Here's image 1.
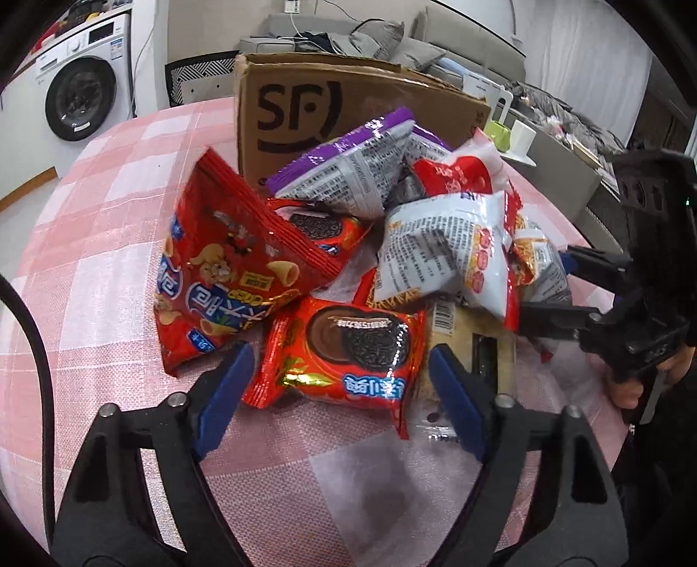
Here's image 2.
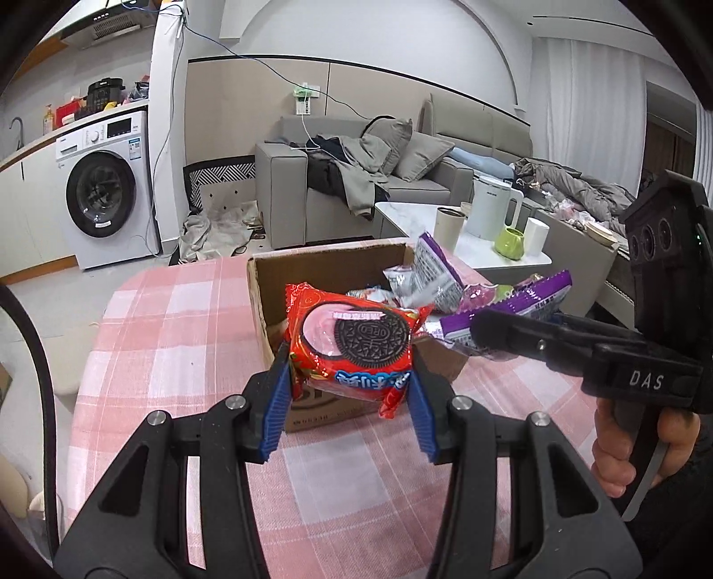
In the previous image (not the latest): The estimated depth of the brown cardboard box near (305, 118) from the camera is 0.173 m.
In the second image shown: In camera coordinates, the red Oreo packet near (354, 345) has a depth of 0.116 m.
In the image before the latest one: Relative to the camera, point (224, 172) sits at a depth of 0.090 m.
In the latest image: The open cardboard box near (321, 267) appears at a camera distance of 0.395 m.
